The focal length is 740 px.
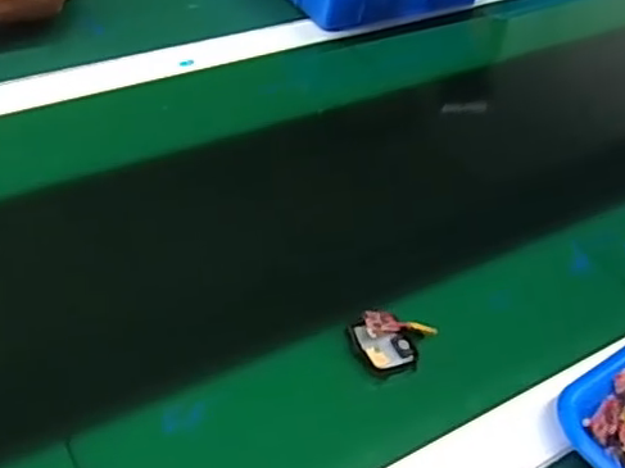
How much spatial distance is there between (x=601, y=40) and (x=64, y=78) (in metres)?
1.45

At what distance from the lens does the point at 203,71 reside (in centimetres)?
70.1

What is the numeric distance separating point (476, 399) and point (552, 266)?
0.15 m

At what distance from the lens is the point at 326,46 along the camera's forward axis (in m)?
0.77

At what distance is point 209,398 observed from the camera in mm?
445

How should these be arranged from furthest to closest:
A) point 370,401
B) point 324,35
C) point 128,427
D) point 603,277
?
1. point 324,35
2. point 603,277
3. point 370,401
4. point 128,427

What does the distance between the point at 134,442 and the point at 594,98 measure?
167.2 centimetres

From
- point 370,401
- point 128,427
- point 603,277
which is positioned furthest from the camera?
point 603,277

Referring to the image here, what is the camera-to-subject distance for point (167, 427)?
0.43 meters

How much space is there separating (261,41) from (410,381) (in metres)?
0.40

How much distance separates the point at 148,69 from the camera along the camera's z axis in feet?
2.21

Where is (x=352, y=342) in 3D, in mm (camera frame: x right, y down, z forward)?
(25, 71, 498)

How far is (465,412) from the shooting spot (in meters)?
0.49

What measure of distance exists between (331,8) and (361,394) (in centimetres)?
42.6

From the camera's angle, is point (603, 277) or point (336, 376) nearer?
point (336, 376)

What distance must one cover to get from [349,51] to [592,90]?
1.24 meters

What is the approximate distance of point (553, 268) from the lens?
1.928 feet

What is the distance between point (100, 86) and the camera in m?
0.65

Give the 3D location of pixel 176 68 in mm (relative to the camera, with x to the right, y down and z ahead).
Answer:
(-129, -157, 684)

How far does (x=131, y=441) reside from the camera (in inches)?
16.61

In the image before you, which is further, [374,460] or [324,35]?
[324,35]

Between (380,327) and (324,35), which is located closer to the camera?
(380,327)

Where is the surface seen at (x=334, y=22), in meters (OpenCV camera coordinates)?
(0.022, -0.219, 0.760)
